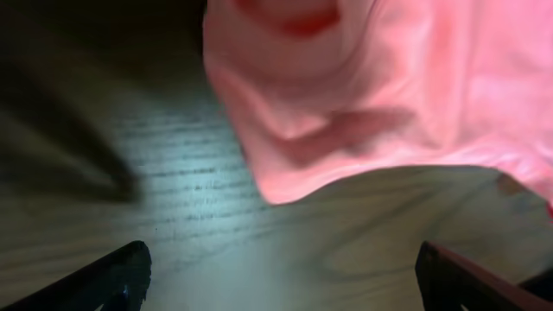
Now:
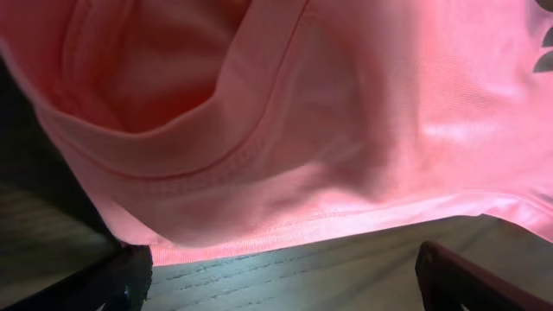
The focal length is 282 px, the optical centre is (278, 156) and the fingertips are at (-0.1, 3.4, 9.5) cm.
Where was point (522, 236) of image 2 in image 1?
[511, 195]
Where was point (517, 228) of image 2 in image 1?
[510, 186]
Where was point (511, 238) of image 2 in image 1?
[502, 196]
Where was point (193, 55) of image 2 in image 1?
out of view
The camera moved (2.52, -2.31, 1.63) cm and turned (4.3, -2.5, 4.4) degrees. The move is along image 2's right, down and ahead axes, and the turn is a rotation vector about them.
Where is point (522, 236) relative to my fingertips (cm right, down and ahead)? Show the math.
In image 1: (511, 195)
Lens distortion: small
Without the rotation = (511, 195) rotated by (-4.3, 2.5, -4.4) degrees = (539, 199)
Parallax in y = 199 - 236 = -37 px
Pixels from centre = 199 - 156 = 43 px
Depth = (focal length * move down - pixels from centre * move ahead) / parallax = (282 * (-2.31) - 43 * 1.63) / (-37) = (-651.42 - 70.09) / (-37) = -721.51 / (-37) = 19.5 cm
Right of the camera: about 17.1 cm
Down from the camera: about 5.6 cm
Offset = (right, down, depth) - fingertips = (17.1, 5.6, 19.5) - (-0.1, 3.4, 9.5) = (17.2, 2.2, 10.0) cm
Would the fingertips close on that exact spot? no
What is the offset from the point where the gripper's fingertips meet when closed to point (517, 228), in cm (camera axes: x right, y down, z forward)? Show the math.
In image 1: (510, 186)
Lens distortion: small
Without the rotation = (510, 186) rotated by (-4.3, 2.5, -4.4) degrees = (536, 190)
Parallax in y = 190 - 228 = -38 px
Pixels from centre = 190 - 156 = 34 px
Depth = (focal length * move down - pixels from centre * move ahead) / parallax = (282 * (-2.31) - 34 * 1.63) / (-38) = (-651.42 - 55.42) / (-38) = -706.84 / (-38) = 18.6 cm
Right of the camera: about 16.0 cm
Down from the camera: about 4.8 cm
Offset = (right, down, depth) - fingertips = (16.0, 4.8, 18.6) - (-0.1, 3.4, 9.5) = (16.1, 1.4, 9.1) cm
Would the fingertips close on that exact spot? no
